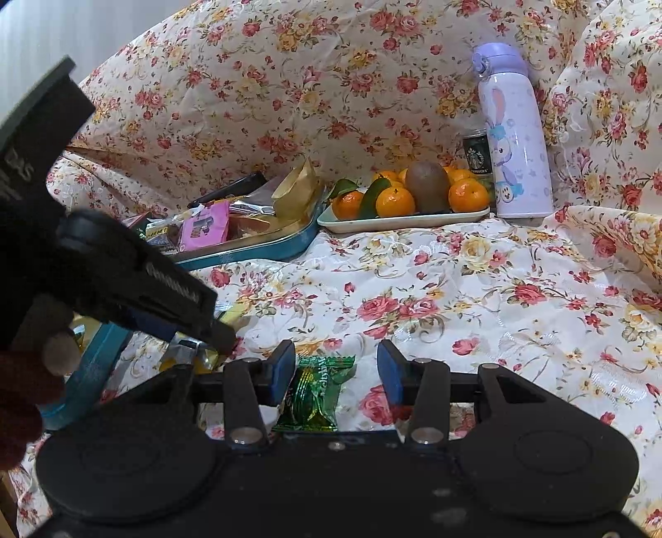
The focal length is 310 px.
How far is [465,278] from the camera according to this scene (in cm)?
21.4

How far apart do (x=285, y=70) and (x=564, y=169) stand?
1.181 feet

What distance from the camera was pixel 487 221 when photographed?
0.921ft

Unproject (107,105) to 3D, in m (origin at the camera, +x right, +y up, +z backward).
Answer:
(-0.410, 0.294, -0.368)

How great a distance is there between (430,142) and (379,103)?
0.281 feet

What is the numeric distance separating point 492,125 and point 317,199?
0.224 metres

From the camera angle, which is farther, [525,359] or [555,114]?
[555,114]

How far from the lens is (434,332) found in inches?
6.94

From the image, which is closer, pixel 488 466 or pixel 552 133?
pixel 488 466

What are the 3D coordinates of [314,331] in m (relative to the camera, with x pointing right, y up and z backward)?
(-0.017, -0.040, -0.208)

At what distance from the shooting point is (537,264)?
201 mm

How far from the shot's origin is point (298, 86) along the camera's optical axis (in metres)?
0.350

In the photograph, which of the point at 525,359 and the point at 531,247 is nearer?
the point at 525,359

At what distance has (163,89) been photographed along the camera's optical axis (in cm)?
35.4

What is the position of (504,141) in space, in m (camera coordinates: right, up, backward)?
(0.162, 0.128, -0.251)

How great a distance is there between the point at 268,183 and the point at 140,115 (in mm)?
262

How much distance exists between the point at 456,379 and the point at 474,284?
5.41 inches

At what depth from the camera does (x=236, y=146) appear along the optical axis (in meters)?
0.424

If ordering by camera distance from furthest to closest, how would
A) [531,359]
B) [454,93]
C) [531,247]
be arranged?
[454,93]
[531,247]
[531,359]

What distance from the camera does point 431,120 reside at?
351mm

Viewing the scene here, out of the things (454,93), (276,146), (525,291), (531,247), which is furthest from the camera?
(276,146)

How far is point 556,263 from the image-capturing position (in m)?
0.193

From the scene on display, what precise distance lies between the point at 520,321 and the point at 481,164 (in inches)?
9.00
